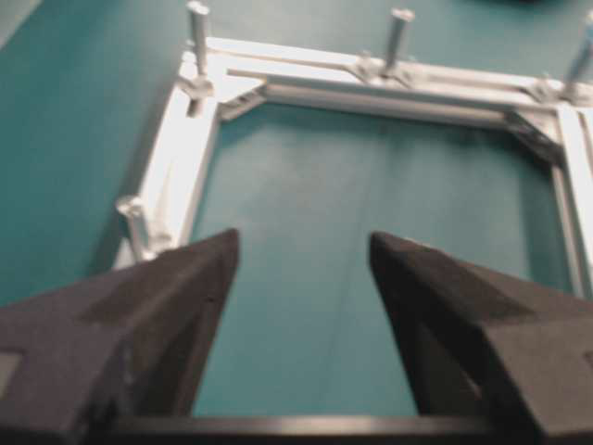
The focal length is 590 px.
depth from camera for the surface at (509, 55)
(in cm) 51.2
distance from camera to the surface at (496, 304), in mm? 89
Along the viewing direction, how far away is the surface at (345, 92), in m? 0.445
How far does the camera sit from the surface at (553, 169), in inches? 16.8
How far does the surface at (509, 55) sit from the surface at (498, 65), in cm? 2.0
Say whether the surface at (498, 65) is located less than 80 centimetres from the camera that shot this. yes
